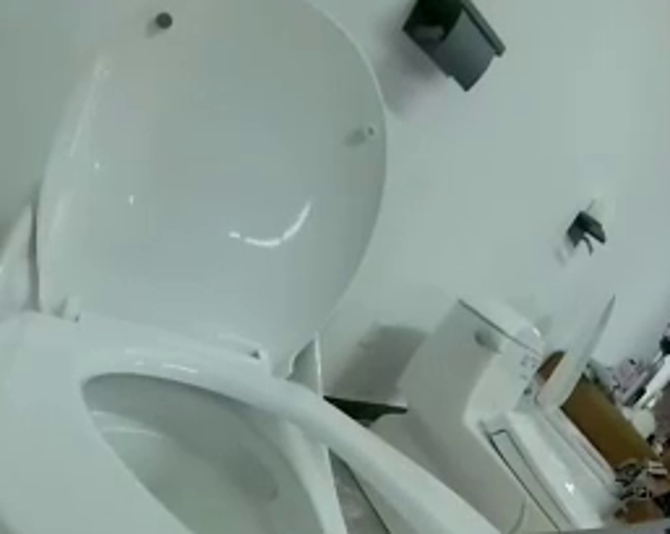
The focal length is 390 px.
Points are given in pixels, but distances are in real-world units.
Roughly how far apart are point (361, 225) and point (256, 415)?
25.7cm

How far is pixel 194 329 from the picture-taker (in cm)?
42.9

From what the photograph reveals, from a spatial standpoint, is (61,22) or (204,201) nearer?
(204,201)

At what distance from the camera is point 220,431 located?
0.40 meters

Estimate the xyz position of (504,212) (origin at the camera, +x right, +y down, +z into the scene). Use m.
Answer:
(0.524, -0.174, 1.312)

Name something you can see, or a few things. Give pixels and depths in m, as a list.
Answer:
- lid [222,175]: 0.412 m

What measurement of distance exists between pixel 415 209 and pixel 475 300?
0.29m

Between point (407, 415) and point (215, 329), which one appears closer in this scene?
point (215, 329)

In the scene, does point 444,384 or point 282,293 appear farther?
point 444,384

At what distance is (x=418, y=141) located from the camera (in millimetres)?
980

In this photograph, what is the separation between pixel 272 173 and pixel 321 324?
0.636ft

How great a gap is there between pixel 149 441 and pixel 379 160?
0.43 m

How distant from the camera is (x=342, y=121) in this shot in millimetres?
470

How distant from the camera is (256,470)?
0.41 metres

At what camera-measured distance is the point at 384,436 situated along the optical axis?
121.5cm

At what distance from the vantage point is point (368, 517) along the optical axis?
3.491ft

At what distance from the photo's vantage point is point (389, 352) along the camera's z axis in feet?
4.53

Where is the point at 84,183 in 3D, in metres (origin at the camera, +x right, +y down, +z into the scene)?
(-0.225, -0.091, 0.324)
